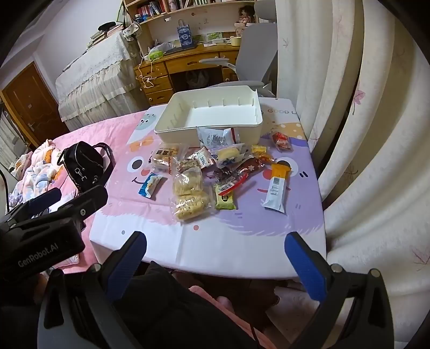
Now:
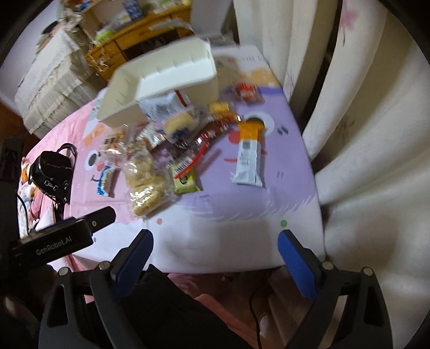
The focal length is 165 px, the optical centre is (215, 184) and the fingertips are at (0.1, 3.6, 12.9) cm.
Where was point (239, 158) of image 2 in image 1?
[269, 189]
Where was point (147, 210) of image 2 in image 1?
[189, 215]
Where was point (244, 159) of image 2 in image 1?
[273, 191]
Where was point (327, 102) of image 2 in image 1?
[338, 154]
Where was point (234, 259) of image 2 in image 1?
[255, 267]
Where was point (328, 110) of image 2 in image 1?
[338, 160]
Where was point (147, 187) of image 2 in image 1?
[193, 197]
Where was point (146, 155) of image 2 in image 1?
[198, 172]
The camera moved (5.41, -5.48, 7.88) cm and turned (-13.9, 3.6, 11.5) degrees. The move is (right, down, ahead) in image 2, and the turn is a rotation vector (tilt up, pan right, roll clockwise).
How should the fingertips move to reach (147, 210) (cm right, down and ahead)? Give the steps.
In image 1: (189, 215)
Lens distortion: too large to triangulate
Estimated depth ≈ 29.6 cm
Right of the camera ≈ -13.2 cm
Down from the camera ≈ 4.9 cm
Offset = (right, down, depth) − fingertips = (-13.2, 4.9, 29.6) − (0.1, 3.6, 12.9) = (-13.3, 1.3, 16.7) cm
Between the fingers? no
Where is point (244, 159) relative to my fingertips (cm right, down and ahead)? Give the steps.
In image 1: (273, 191)
Lens distortion: small
Without the rotation = (273, 191) rotated by (13.9, -3.6, -11.5) degrees = (259, 140)
Disparity in y = 140 − 159 = -19 px
Pixels from centre = 140 − 184 = -44 px
Depth = (focal length × move down − pixels from centre × move ahead) / disparity = (165 × (-5.48) − (-44) × 7.88) / (-19) = (-904.2 − (-346.72)) / (-19) = -557.48 / (-19) = 29.3 cm
Right of the camera ≈ 5.2 cm
Down from the camera ≈ -4.6 cm
Offset = (right, down, depth) − fingertips = (5.2, -4.6, 29.3) − (0.1, 3.6, 12.9) = (5.1, -8.2, 16.4) cm
Between the fingers? no
